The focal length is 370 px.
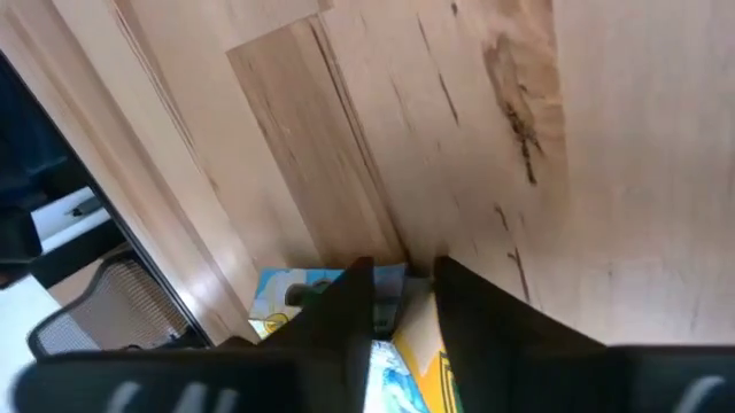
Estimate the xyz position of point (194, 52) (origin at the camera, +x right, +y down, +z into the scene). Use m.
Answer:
(-0.055, -0.047, 0.113)

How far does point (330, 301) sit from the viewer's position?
0.245ft

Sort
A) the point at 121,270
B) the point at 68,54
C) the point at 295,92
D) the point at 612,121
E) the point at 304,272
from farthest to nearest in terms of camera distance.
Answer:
1. the point at 121,270
2. the point at 68,54
3. the point at 304,272
4. the point at 295,92
5. the point at 612,121

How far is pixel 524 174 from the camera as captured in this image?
7.8 centimetres

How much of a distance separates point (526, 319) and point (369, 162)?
0.179 ft

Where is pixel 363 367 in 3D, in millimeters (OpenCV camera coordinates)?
(-2, 34, 78)

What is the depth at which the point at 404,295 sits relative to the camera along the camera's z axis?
0.104 m

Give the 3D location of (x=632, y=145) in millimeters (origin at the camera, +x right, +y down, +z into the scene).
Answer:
(45, -11, 64)

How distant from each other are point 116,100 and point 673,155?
0.629 feet

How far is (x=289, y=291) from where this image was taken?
0.433ft

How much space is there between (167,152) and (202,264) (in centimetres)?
7.7

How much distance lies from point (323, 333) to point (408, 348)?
46 mm

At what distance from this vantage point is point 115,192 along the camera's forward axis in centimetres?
22.4

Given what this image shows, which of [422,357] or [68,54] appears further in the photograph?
[68,54]

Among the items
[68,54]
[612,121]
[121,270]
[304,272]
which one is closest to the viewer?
[612,121]

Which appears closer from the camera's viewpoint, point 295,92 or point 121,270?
point 295,92

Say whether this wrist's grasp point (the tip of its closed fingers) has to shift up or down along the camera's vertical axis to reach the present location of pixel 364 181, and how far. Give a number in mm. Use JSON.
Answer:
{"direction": "up", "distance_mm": 25}

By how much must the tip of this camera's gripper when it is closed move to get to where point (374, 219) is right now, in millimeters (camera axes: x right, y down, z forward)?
(-10, -14, 2)

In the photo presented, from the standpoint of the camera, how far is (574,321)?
92 millimetres

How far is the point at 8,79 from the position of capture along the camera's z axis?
217 millimetres

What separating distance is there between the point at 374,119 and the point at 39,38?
17.5 cm

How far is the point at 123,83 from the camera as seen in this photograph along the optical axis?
0.147 m

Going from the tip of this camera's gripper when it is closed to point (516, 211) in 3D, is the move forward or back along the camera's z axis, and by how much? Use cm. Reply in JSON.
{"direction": "back", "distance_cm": 2.5}

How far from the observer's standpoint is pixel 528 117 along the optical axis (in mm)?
71

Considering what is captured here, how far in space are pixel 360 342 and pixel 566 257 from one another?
0.050 metres

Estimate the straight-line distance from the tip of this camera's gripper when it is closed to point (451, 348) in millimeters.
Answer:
27
